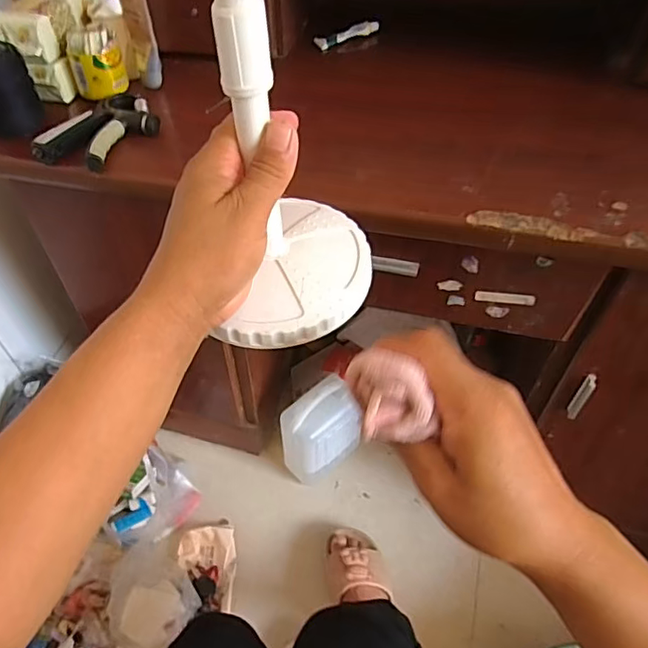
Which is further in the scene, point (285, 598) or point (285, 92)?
point (285, 598)

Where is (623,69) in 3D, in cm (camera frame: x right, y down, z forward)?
(32.6, -28.4, 63.6)

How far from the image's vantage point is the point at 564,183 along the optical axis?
1.711 ft

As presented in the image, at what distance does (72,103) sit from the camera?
2.100 ft

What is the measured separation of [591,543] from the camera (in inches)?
10.08

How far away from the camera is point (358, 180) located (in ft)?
1.704

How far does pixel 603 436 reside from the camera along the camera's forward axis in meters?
0.735

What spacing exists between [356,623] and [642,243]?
1.443ft

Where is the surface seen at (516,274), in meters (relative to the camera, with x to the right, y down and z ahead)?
(0.190, -0.051, 0.566)

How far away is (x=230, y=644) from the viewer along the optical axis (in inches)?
19.29

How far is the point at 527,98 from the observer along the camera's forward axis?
628 millimetres

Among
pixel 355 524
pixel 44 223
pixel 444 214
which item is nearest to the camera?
pixel 444 214

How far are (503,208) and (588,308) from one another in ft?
0.527

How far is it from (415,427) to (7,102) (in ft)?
1.972

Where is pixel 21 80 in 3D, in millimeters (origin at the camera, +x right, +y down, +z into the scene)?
(-354, -285, 565)

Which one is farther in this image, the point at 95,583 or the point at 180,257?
the point at 95,583

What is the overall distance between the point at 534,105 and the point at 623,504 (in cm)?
57.8

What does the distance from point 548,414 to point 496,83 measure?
0.418 meters

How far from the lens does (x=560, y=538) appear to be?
0.250 m

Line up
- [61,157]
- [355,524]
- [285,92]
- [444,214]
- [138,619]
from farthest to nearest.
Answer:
1. [355,524]
2. [138,619]
3. [285,92]
4. [61,157]
5. [444,214]

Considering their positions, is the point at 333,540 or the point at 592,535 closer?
the point at 592,535

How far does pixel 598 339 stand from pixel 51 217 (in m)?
0.711

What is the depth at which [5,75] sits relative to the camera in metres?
0.549
